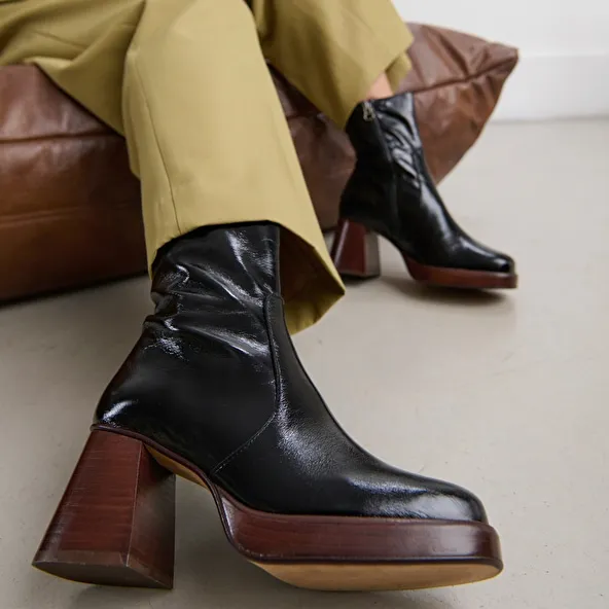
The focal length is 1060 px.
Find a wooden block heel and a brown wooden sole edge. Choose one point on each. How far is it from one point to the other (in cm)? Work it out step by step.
Wooden block heel: pixel (113, 517), depth ≈ 62.0 cm
Brown wooden sole edge: pixel (348, 543), depth ≈ 59.8 cm
Difference across the image ≈ 13.6 cm
Depth difference = 62.0 - 59.8 = 2.2 cm
Straight-line distance = √(difference across the image² + depth difference²) = √(13.6² + 2.2²) = 13.8 cm
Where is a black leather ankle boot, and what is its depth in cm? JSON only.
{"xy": [264, 438], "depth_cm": 64.4}
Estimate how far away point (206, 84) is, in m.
0.730
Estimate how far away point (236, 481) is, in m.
0.635
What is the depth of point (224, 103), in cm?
72.9
